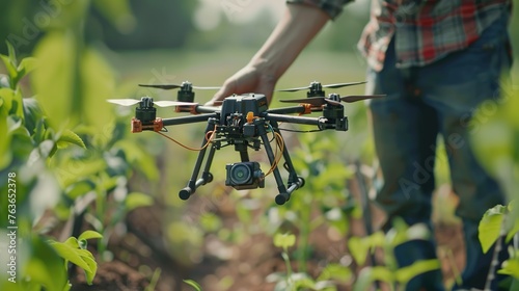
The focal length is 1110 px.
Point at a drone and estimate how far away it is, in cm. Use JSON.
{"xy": [244, 131], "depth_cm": 202.9}
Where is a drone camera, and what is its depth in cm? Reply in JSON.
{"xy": [245, 176], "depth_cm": 204.5}
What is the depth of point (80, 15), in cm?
117.9
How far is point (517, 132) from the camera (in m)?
1.193
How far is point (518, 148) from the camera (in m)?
1.191
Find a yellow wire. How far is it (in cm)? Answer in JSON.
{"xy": [276, 154], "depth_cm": 204.4}
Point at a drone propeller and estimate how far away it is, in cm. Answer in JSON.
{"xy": [331, 101], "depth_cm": 206.9}
